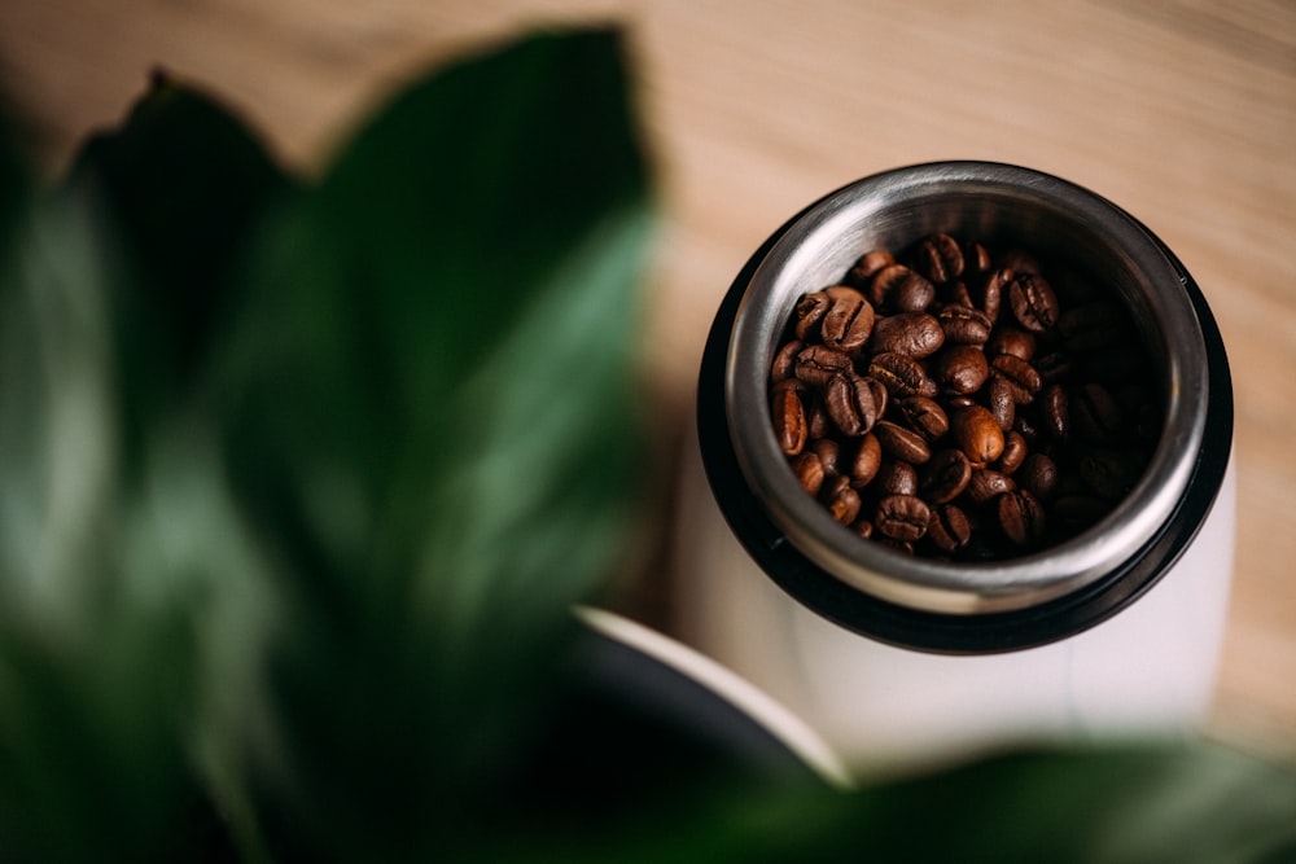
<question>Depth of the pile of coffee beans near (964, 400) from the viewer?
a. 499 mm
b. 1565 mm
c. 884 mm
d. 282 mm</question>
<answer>d. 282 mm</answer>
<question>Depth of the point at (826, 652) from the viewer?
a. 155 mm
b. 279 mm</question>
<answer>b. 279 mm</answer>
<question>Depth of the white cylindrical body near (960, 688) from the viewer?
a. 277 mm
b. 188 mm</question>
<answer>a. 277 mm</answer>
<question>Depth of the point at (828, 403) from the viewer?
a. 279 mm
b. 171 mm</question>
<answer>a. 279 mm</answer>
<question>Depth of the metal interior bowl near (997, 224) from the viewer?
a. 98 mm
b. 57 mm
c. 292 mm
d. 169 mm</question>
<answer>c. 292 mm</answer>
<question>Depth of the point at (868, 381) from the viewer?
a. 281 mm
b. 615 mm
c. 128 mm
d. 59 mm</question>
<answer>a. 281 mm</answer>
